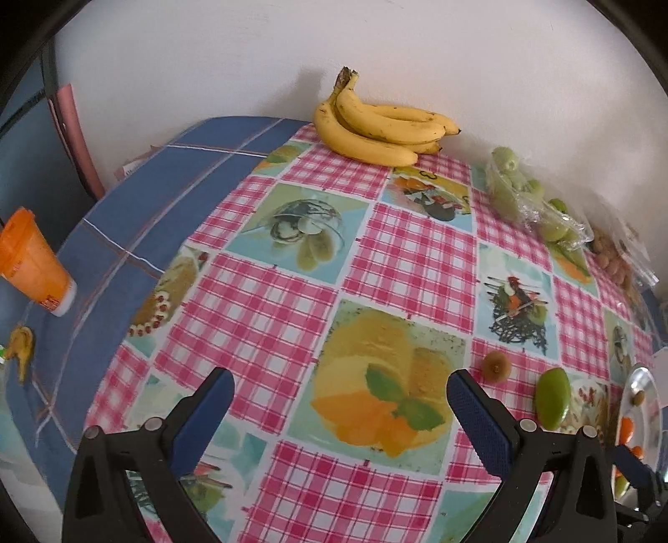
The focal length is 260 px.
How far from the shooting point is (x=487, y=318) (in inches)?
8.11

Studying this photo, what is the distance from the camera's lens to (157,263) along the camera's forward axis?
21.4 centimetres

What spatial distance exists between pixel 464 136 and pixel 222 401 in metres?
0.453

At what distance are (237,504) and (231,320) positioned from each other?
0.140 m

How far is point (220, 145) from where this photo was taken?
34.2 centimetres

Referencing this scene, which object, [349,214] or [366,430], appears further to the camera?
[349,214]

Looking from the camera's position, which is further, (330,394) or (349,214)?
(349,214)

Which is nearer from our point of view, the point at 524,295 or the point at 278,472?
the point at 278,472

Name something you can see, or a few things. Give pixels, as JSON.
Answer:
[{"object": "orange cup", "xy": [31, 260]}]

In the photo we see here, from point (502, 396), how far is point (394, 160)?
11.73 inches

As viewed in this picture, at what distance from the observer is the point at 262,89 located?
0.361m

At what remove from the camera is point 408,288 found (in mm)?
216

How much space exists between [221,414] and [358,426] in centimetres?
10.1

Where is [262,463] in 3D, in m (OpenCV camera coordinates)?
(-0.050, 0.112, 0.138)

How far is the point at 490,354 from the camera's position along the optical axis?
0.562ft

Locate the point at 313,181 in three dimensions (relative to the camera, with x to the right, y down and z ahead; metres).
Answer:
(-0.029, -0.135, 0.285)

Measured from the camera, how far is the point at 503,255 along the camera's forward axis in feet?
0.806

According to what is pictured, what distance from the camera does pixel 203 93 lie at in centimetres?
37.9
